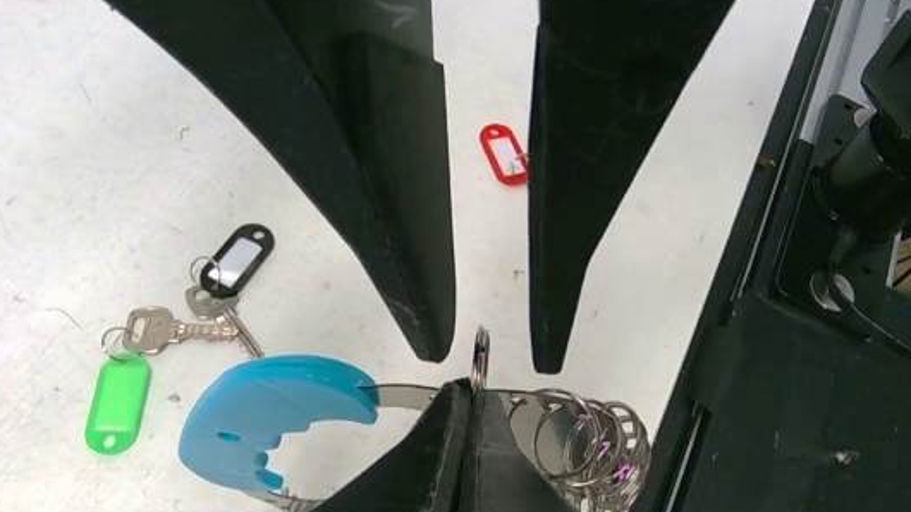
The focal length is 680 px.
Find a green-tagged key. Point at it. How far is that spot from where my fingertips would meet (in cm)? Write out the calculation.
Where the fingertips would meet: at (472, 403), depth ≈ 14.9 cm
Green-tagged key: at (117, 404), depth ≈ 31.3 cm
Forward = object depth − fingertip depth = 31.3 − 14.9 = 16.4 cm
Right of the fingertips ≈ -17.1 cm
Down from the fingertips ≈ 2.0 cm
Total distance = √(forward² + right² + down²) = √(16.4² + (-17.1)² + 2.0²) = 23.8 cm
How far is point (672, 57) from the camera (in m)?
0.074
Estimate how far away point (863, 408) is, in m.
0.394
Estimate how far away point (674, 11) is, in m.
0.067
